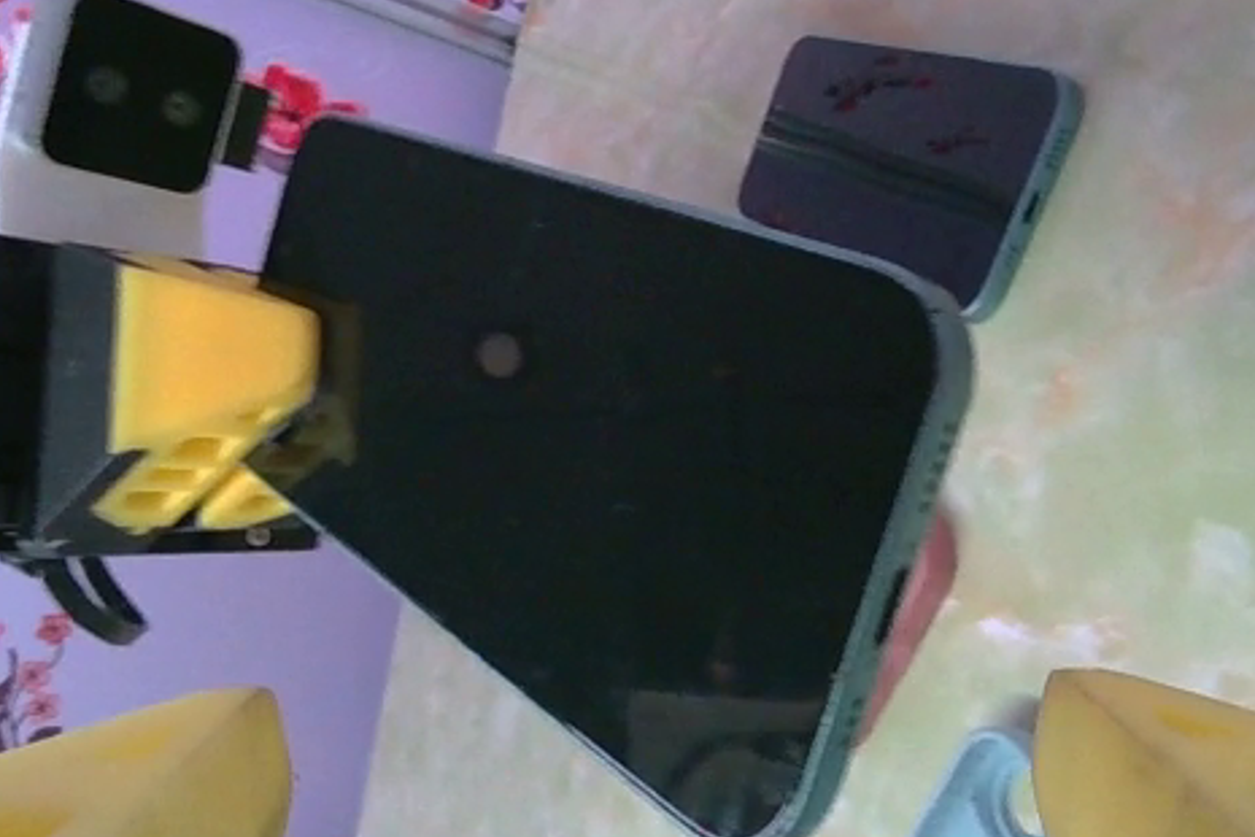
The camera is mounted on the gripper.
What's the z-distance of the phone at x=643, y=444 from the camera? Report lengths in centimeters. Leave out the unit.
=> 13.6
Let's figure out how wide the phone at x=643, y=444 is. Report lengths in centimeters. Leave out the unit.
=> 6.9
